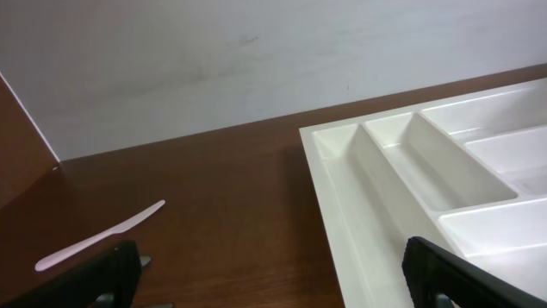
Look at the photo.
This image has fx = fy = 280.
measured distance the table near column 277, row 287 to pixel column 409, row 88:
507 mm
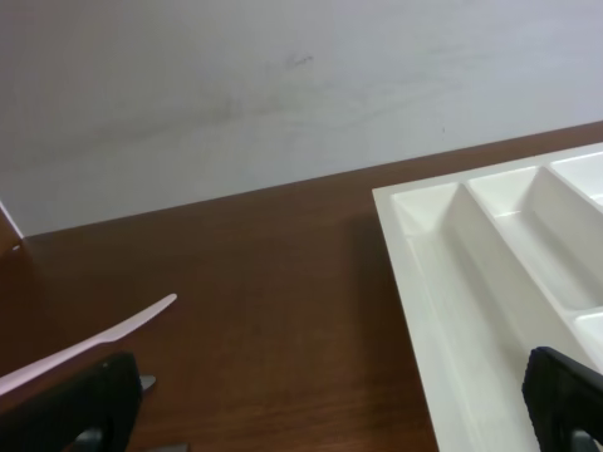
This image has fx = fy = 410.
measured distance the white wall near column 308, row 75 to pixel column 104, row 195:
368 mm
